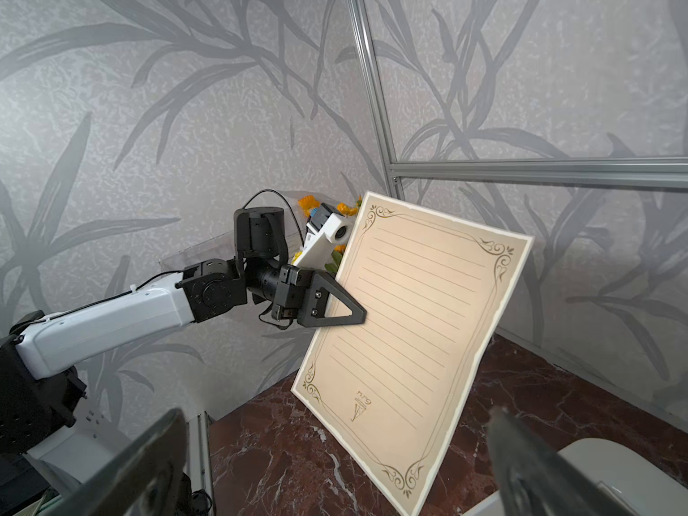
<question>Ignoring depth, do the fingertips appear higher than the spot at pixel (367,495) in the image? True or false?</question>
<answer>True.</answer>
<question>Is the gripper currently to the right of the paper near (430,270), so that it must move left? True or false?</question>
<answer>False.</answer>
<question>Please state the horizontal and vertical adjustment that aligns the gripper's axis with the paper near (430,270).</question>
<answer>Right: 9.4 centimetres; down: 6.8 centimetres.</answer>
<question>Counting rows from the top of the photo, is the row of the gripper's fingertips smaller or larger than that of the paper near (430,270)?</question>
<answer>Larger.</answer>
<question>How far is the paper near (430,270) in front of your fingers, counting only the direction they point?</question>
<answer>About 20.5 centimetres.</answer>
